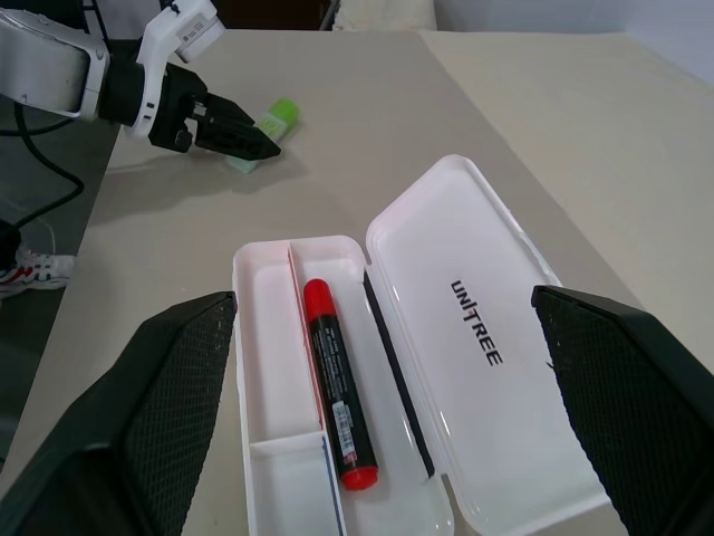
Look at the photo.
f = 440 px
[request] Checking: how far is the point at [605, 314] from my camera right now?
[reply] 7.7 centimeters
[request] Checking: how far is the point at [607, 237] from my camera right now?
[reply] 36.2 centimeters
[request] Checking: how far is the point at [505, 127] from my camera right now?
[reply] 47.5 centimeters
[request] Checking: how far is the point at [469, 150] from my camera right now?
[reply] 43.7 centimeters
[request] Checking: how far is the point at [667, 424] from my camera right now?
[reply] 6.1 centimeters
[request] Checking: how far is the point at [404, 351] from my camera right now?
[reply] 24.5 centimeters
